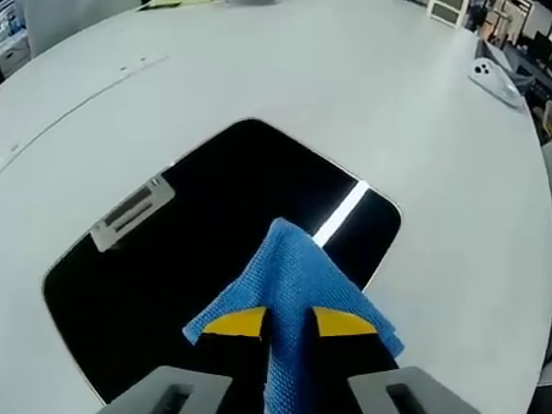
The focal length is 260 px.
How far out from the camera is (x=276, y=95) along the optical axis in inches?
10.12

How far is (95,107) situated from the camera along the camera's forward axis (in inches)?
9.60

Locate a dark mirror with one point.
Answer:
(182, 250)

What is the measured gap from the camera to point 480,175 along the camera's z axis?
8.44 inches

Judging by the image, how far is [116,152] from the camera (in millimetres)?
202

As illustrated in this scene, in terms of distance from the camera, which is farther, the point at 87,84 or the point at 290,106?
the point at 87,84

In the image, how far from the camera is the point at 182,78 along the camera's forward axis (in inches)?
10.81

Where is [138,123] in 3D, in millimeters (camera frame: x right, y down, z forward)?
(-140, -83, 225)

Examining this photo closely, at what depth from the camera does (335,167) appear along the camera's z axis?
0.196 metres

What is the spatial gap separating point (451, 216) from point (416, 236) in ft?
0.160

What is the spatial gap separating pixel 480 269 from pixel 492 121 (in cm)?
29.9

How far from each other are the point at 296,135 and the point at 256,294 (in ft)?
0.488

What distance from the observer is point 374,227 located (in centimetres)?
16.8

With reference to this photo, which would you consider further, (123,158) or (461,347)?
(123,158)

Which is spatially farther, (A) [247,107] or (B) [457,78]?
(B) [457,78]

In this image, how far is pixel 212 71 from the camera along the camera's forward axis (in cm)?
28.5

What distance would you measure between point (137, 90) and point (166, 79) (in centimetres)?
4.0

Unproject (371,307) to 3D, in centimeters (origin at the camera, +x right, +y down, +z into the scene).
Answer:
(5.0, 5.4, 12.3)

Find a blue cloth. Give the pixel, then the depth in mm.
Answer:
(293,298), 118 mm
